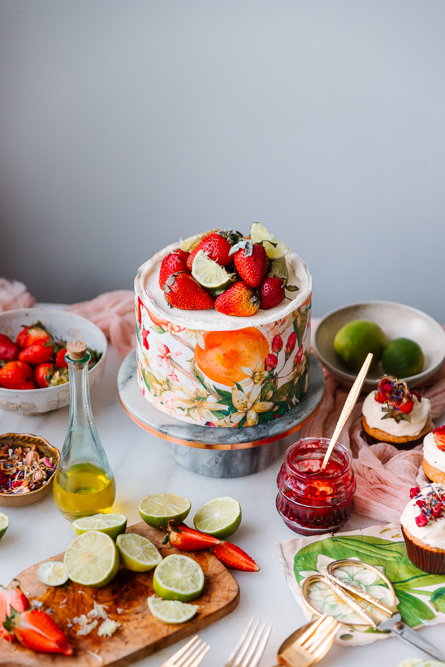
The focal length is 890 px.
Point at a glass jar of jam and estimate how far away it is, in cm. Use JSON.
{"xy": [315, 488], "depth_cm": 80.3}
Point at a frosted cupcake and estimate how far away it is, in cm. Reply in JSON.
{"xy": [395, 414], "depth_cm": 87.8}
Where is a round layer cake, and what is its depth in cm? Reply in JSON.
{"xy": [223, 354], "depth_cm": 80.0}
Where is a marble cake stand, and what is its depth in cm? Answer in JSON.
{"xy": [211, 439], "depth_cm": 82.1}
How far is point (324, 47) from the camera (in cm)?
111.0
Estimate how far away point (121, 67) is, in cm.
115.9
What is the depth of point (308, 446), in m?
0.843
